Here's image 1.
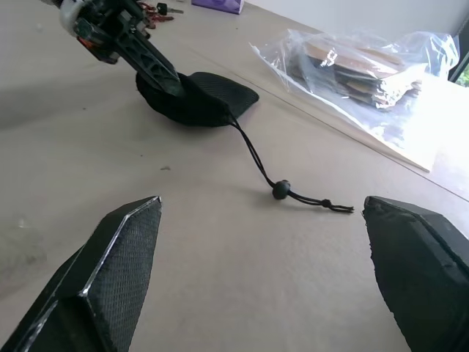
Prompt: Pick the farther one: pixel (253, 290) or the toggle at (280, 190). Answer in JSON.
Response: {"result": "toggle at (280, 190)"}

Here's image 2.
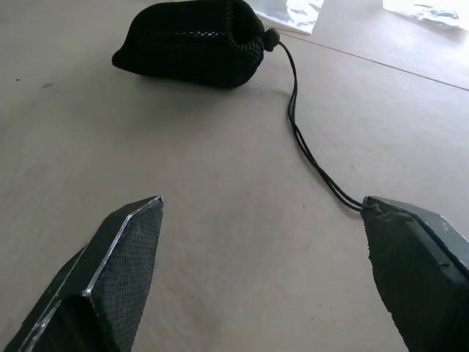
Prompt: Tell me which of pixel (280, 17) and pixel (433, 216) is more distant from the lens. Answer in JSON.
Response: {"result": "pixel (280, 17)"}

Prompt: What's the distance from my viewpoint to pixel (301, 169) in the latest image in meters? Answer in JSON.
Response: {"result_m": 0.224}

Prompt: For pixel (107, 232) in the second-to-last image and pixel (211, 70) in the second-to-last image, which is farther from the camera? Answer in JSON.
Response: {"result": "pixel (211, 70) in the second-to-last image"}

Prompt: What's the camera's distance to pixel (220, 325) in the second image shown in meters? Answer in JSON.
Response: {"result_m": 0.148}

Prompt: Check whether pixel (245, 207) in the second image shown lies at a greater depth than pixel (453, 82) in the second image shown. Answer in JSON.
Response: {"result": false}

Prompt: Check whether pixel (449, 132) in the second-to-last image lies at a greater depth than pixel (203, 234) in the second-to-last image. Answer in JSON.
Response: {"result": true}

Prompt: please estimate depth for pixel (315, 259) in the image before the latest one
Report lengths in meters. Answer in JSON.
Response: {"result_m": 0.217}

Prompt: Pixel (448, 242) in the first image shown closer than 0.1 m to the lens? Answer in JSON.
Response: {"result": true}

